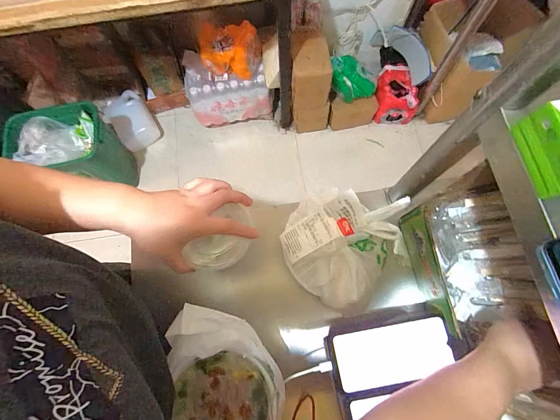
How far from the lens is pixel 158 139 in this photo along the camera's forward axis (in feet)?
4.57

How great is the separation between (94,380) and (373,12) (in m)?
1.31

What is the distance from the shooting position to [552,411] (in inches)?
14.29

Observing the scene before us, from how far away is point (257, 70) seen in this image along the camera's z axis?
1182 millimetres

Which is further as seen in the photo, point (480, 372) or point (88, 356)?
point (480, 372)

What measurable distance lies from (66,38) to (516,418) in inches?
69.78

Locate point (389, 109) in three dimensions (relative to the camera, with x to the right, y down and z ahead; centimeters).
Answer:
(49.2, -45.1, 132.4)

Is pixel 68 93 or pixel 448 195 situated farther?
pixel 68 93

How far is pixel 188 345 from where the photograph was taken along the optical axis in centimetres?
39.4

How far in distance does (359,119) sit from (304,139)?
274 millimetres

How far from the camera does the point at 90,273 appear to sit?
0.32m

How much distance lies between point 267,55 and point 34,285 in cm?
110.9

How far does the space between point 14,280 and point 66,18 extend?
79.7cm

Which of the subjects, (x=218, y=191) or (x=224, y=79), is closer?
(x=218, y=191)

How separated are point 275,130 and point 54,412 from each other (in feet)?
4.40

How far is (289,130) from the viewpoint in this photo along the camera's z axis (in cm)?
142.0

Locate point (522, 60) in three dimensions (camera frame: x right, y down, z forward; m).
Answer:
(0.191, -0.117, 0.231)

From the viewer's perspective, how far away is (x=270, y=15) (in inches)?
45.10

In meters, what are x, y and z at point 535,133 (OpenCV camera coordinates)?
(0.200, -0.060, 0.230)

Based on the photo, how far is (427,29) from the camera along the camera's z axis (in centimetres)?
127.5

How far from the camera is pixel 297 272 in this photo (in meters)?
0.47

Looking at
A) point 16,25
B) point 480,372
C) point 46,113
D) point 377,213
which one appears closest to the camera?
point 480,372

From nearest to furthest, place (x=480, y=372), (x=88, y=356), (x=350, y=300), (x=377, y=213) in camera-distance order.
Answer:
(x=88, y=356) → (x=480, y=372) → (x=377, y=213) → (x=350, y=300)
